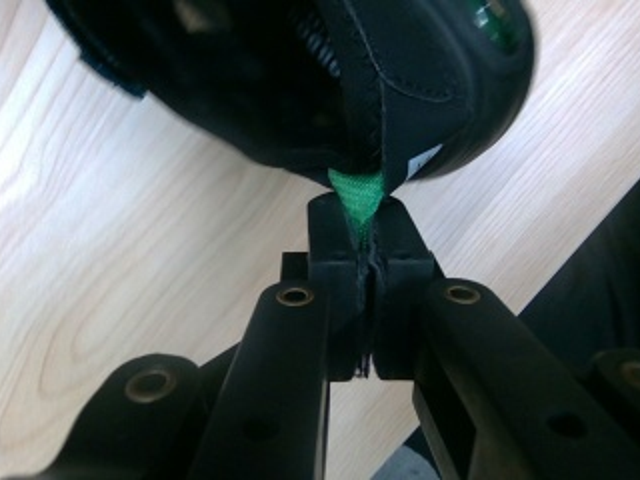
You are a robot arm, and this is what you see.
Question: I want to know how far the spot at pixel (39, 127) is from the camera. No need to be exact.
Answer: around 7in

Question: The spot at pixel (53, 435) is less than 4in from camera, true?
Answer: no

Question: Estimate how far from the lens the spot at pixel (263, 219) is. No need to be exact.
Answer: around 7in

Question: Please tell me the depth of the spot at pixel (1, 37) as seen from the camera. No need to be exact.
Answer: around 7in

Question: If you stretched a string from the spot at pixel (47, 161) straight to the spot at pixel (53, 435), how long would it be? No need to be exact.
Answer: around 5in

